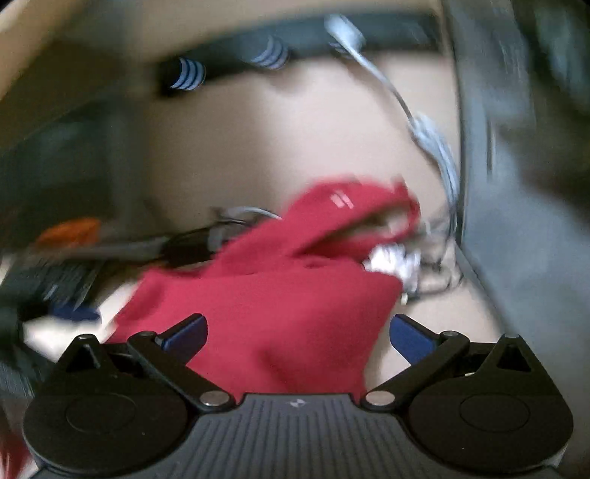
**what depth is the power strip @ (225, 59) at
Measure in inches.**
14.4 inches

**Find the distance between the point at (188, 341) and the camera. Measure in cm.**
10.2 centimetres

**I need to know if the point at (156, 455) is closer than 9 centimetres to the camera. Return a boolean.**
True

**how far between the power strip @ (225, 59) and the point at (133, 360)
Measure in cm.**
43.3 centimetres

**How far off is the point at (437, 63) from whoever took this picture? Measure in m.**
0.290 metres

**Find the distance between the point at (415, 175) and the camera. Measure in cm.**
37.6 centimetres

